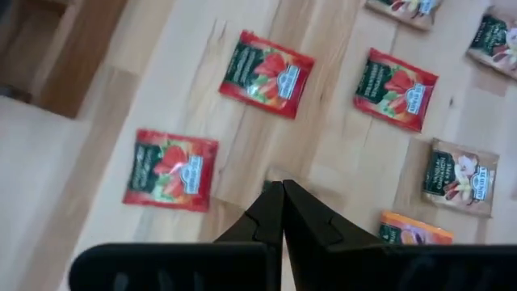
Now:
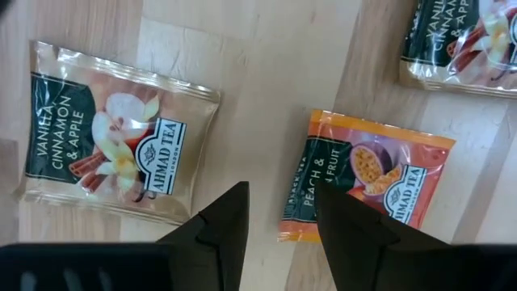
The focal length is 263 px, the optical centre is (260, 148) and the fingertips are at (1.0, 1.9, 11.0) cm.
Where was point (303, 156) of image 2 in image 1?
[378, 232]
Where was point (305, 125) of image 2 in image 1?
[380, 217]
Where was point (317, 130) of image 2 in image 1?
[385, 220]
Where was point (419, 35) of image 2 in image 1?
[429, 181]
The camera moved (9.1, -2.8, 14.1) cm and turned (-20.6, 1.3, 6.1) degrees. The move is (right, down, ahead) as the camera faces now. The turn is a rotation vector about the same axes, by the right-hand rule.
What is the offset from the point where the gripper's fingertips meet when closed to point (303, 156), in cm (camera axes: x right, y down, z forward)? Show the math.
In image 1: (378, 232)
Lens distortion: small
Corrected for the turn = (378, 232) rotated by (20.6, -1.3, -6.1) degrees = (369, 123)
Parallax in x = 369 - 303 = 66 px
Pixels from centre = 369 - 260 = 109 px
Depth = (focal length * move right - pixels from centre * move ahead) / parallax = (263 * 9.1 - 109 * 14.1) / 66 = (2393.3 - 1536.9) / 66 = 856.4 / 66 = 13.0 cm
Right of the camera = (x - centre x) * depth / focal length = (303 - 260) * 13.0 / 263 = 2.1 cm
Down from the camera = (y - centre y) * depth / focal length = (156 - 148) * 13.0 / 263 = 0.4 cm
From the fingertips = (right, down, depth) - fingertips = (2.1, 0.4, 13.0) - (1.0, 1.9, 11.0) = (1.1, -1.5, 2.0) cm
Would the fingertips close on that exact spot? no
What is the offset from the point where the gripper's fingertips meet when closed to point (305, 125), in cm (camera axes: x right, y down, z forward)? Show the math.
In image 1: (380, 217)
Lens distortion: small
Corrected for the turn = (380, 217) rotated by (20.6, -1.3, -6.1) degrees = (372, 108)
Parallax in x = 372 - 305 = 67 px
Pixels from centre = 372 - 260 = 112 px
Depth = (focal length * move right - pixels from centre * move ahead) / parallax = (263 * 9.1 - 112 * 14.1) / 67 = (2393.3 - 1579.2) / 67 = 814.1 / 67 = 12.2 cm
Right of the camera = (x - centre x) * depth / focal length = (305 - 260) * 12.2 / 263 = 2.1 cm
Down from the camera = (y - centre y) * depth / focal length = (125 - 148) * 12.2 / 263 = -1.1 cm
From the fingertips = (right, down, depth) - fingertips = (2.1, -1.1, 12.2) - (1.0, 1.9, 11.0) = (1.1, -3.0, 1.2) cm
Would the fingertips close on that exact spot? no
